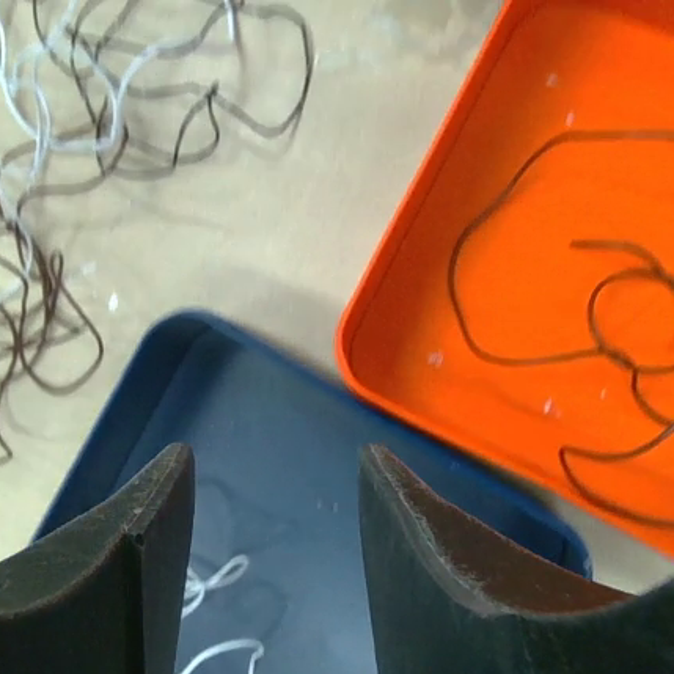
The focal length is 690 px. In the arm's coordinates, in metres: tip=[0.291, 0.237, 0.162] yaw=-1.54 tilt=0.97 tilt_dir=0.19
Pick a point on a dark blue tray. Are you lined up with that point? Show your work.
Dark blue tray: pixel (216, 393)
Going straight down, the gripper lands at: (356, 441)
Error right in the picture ~ -0.064 m
Error up in the picture ~ 0.022 m
Picture right, in the arm's axes = (cos(yaw), sin(yaw)) = (cos(-1.54), sin(-1.54)) = (0.031, -1.000)
Picture up, in the arm's axes = (-sin(yaw), cos(yaw)) = (1.000, 0.031)
Move = error right * picture right + error up * picture up = -0.064 * (0.031, -1.000) + 0.022 * (1.000, 0.031) = (0.020, 0.065) m
Target = tip + move = (0.291, 0.237) + (0.020, 0.065) = (0.311, 0.302) m
Distance to move = sqrt(0.020**2 + 0.065**2) = 0.068 m
Lined up (within 0.02 m)? 0.068 >= 0.02, so no
